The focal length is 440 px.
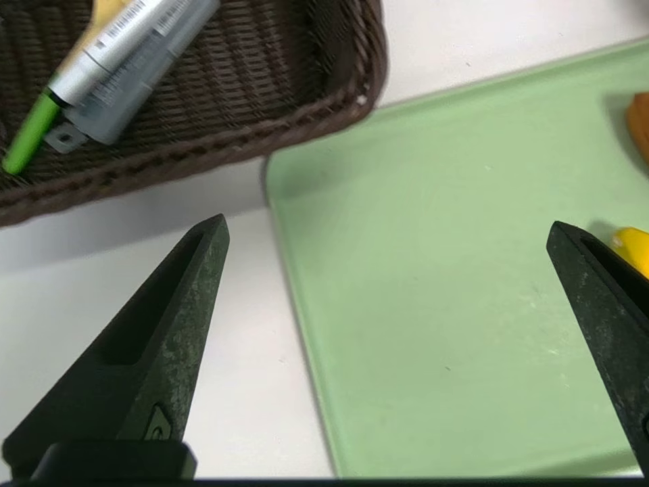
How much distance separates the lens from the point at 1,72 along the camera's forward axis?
0.324 metres

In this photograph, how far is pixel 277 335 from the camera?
0.308 metres

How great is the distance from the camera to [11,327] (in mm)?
335

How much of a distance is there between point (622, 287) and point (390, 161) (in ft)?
0.723

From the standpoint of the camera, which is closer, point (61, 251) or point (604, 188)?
point (604, 188)

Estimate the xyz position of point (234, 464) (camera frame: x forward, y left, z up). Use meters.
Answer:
(0.310, 0.063, -0.156)

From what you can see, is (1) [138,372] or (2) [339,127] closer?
(1) [138,372]

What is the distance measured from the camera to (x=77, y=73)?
0.276m

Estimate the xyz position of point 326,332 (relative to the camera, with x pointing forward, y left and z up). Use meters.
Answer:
(0.301, -0.002, -0.061)

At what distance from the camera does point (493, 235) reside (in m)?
0.288

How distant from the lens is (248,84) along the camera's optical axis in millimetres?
306

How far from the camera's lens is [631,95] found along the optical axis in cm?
27.8

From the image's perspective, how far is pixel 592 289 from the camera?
9.7cm

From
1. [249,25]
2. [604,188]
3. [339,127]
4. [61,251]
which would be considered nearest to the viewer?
[339,127]

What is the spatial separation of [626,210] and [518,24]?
147mm

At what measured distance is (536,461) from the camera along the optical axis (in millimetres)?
280

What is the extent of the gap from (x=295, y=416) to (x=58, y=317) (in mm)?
189

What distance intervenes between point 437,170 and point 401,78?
0.070m

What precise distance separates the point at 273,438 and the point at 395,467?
8.6 centimetres

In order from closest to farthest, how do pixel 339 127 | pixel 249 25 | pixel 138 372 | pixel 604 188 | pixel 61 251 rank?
pixel 138 372, pixel 339 127, pixel 604 188, pixel 249 25, pixel 61 251

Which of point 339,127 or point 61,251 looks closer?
point 339,127

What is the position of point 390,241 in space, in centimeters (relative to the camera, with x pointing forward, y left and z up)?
(29.8, -4.6, 0.2)

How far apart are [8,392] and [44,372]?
0.032 meters
